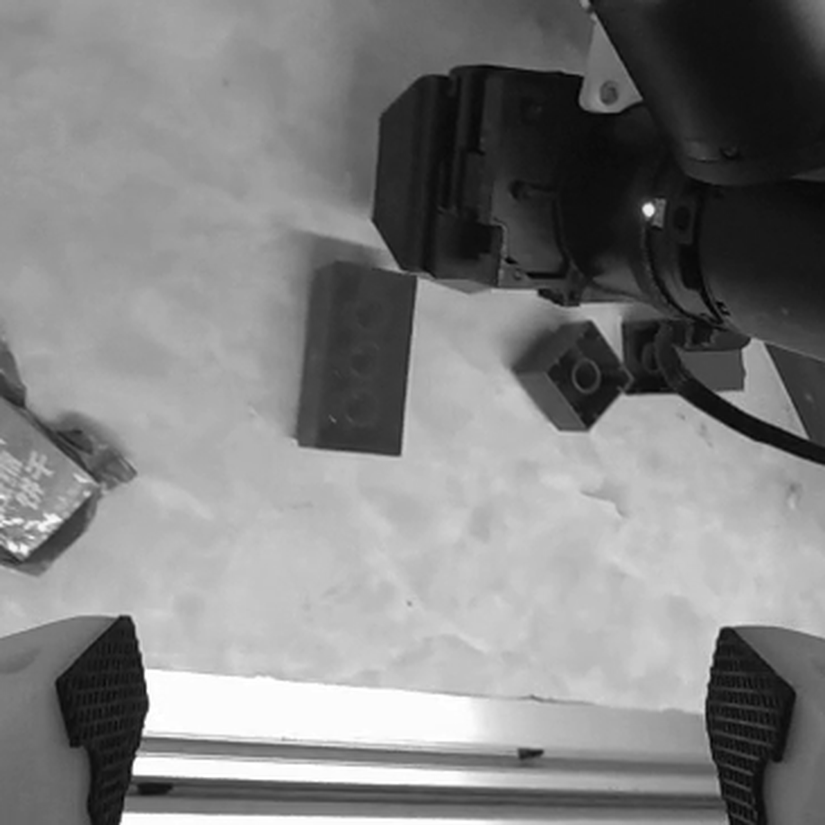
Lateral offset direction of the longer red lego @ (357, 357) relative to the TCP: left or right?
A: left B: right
A: left
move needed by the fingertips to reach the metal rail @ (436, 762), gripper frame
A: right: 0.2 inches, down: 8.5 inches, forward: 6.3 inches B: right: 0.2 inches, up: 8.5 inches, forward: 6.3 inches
A: right: 0.2 inches, down: 8.5 inches, forward: 6.3 inches
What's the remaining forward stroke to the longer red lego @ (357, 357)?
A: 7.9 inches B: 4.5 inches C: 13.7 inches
A: 7.9 inches
